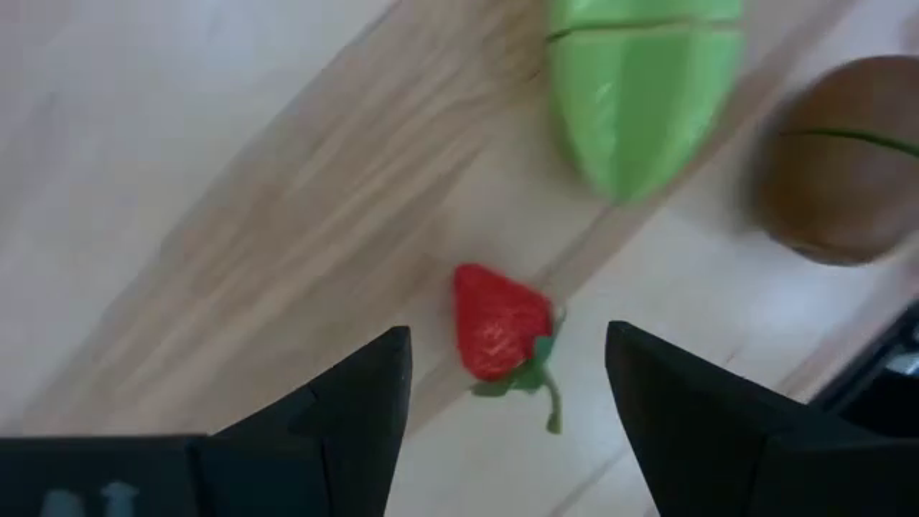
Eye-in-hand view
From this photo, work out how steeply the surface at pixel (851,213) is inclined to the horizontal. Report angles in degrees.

46°

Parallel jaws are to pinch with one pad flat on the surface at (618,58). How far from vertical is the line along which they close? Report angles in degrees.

35°

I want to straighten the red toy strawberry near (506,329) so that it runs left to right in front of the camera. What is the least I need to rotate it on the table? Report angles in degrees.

67°

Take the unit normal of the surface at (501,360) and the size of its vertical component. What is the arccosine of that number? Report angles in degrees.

16°

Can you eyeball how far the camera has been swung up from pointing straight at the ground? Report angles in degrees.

20°

